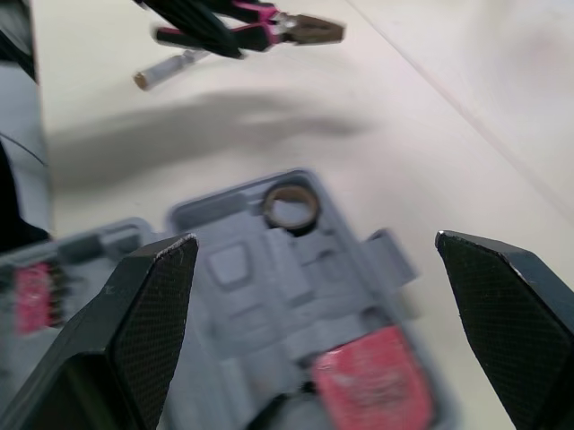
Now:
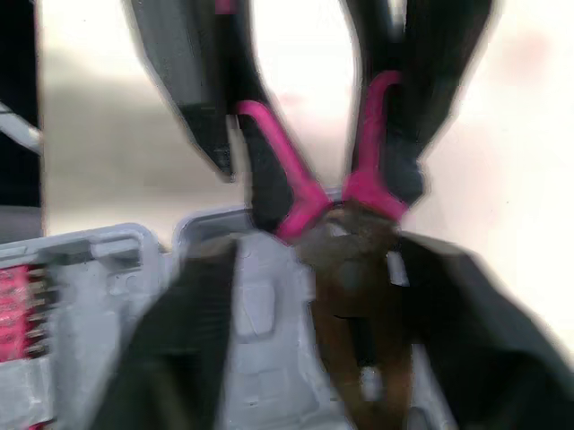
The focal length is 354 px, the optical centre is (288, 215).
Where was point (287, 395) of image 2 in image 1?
[269, 320]
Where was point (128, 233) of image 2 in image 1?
[129, 224]
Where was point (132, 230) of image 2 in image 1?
[132, 222]
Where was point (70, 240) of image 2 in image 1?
[84, 234]
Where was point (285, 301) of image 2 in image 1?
[255, 255]
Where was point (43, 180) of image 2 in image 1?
[53, 211]
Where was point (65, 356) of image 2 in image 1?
hidden
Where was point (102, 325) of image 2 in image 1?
hidden
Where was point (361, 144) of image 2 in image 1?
moved
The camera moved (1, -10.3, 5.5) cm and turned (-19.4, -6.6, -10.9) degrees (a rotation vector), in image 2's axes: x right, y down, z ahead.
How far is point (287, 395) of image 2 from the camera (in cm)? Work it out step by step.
In image 1: (269, 320)
Lens distortion: small
Corrected for the turn = (269, 320) rotated by (19.4, 6.6, 10.9) degrees = (302, 196)
Shift in y = 196 − 395 = -199 px
Pixels from centre = 196 − 215 = -19 px
Depth = (focal length × move down − pixels from centre × move ahead) ÷ shift = (354 × (-10.3) − (-19) × 5.5) ÷ (-199) = (-3646.2 − (-104.5)) ÷ (-199) = -3541.7 ÷ (-199) = 17.8 cm
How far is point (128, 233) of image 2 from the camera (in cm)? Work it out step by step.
In image 1: (129, 224)
Lens distortion: small
Corrected for the turn = (129, 224) rotated by (19.4, 6.6, 10.9) degrees = (180, 75)
Shift in y = 75 − 233 = -158 px
Pixels from centre = 75 − 215 = -140 px
Depth = (focal length × move down − pixels from centre × move ahead) ÷ shift = (354 × (-10.3) − (-140) × 5.5) ÷ (-158) = (-3646.2 − (-770)) ÷ (-158) = -2876.2 ÷ (-158) = 18.2 cm
